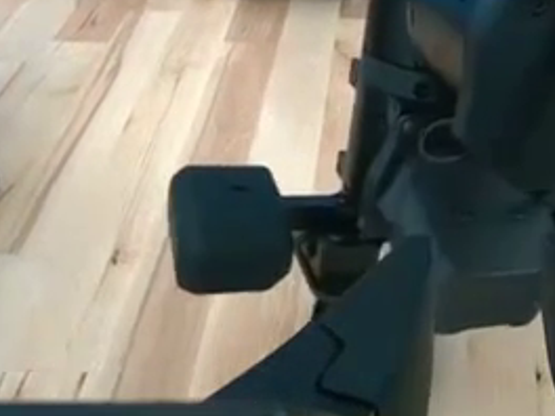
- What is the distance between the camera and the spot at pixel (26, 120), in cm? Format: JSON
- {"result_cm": 49.5}
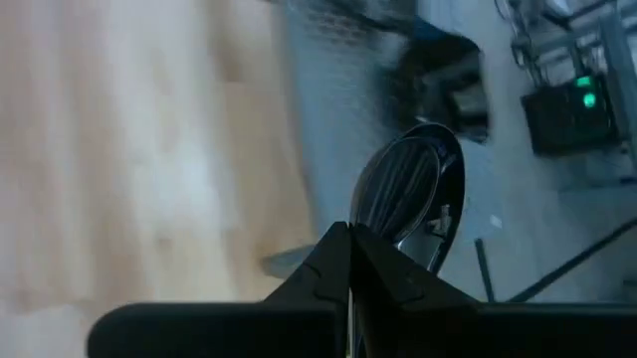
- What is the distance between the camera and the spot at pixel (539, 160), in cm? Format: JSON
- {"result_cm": 240.6}
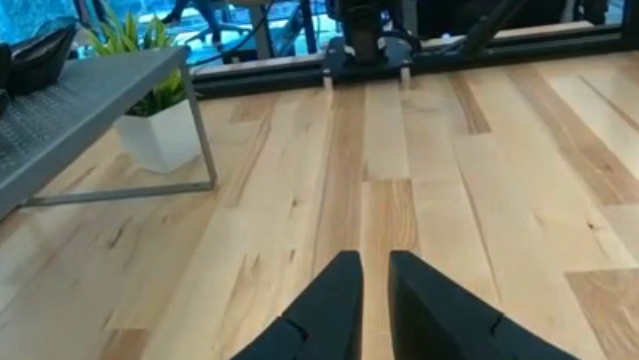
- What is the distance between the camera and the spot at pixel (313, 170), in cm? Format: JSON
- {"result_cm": 50.6}
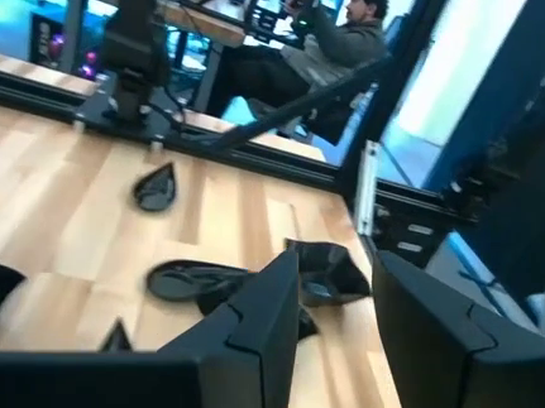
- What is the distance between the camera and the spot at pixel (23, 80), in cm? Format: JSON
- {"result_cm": 62.6}
